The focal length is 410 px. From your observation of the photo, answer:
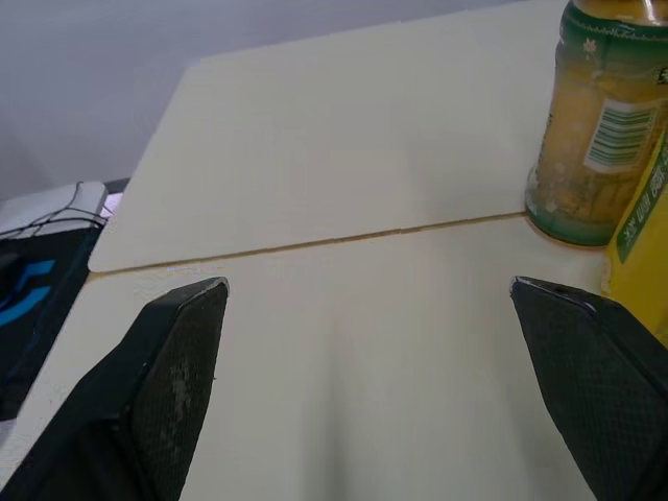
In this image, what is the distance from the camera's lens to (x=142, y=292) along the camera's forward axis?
250mm

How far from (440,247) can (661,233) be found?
0.337 ft

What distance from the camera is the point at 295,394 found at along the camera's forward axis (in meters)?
0.182

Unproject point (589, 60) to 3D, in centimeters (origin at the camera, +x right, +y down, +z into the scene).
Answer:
(10.6, -8.0, 16.8)

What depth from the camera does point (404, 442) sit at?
0.160 metres

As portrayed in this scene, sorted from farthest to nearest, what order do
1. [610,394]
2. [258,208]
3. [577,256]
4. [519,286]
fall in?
[258,208] > [577,256] > [519,286] > [610,394]

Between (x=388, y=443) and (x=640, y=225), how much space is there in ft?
0.451

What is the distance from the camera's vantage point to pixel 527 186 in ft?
0.803

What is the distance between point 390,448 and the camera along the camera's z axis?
0.524 feet

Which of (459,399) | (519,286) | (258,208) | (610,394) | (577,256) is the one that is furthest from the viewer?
(258,208)

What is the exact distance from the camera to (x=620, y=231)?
188 mm

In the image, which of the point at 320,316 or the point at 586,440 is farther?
the point at 320,316

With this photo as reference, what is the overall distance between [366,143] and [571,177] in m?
0.163

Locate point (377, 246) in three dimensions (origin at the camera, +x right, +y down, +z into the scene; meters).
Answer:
(0.025, -0.003, 0.243)

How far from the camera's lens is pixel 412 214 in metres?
0.259

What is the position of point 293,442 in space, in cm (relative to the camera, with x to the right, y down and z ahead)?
(-1.7, 7.8, 16.7)

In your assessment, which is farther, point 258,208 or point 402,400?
point 258,208

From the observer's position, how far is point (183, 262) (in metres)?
0.263

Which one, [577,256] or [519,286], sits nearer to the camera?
[519,286]

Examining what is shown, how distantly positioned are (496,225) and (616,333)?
18.2 centimetres

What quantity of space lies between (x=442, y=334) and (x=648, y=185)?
10.7cm

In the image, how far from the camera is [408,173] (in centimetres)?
28.9

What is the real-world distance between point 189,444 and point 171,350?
19 mm
